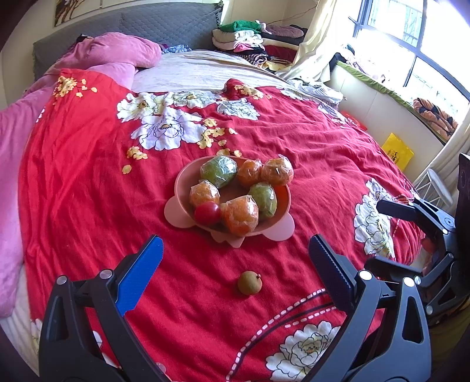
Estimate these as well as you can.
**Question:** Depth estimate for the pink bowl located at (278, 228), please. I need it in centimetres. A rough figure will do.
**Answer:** About 21 centimetres

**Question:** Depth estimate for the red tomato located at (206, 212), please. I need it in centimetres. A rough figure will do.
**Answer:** About 20 centimetres

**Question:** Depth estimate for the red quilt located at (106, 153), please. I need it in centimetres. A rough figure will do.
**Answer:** About 26 centimetres

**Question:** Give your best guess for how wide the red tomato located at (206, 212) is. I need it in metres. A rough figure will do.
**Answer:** About 0.03 metres

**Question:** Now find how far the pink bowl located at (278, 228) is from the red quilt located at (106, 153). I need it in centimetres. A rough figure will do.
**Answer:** About 31 centimetres

